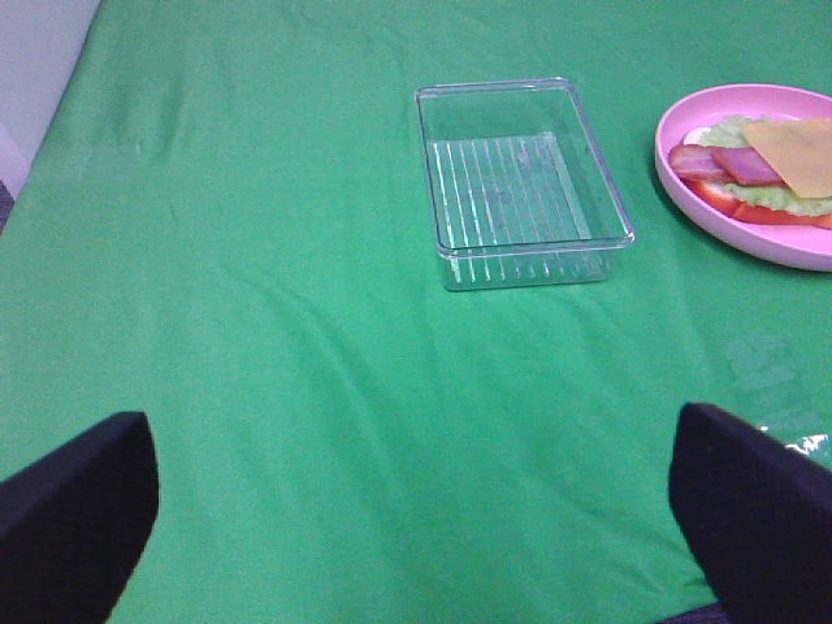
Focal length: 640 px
> Q: how far are the fingertips from the round pink plate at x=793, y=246 in millimeters? Leave out the unit.
423
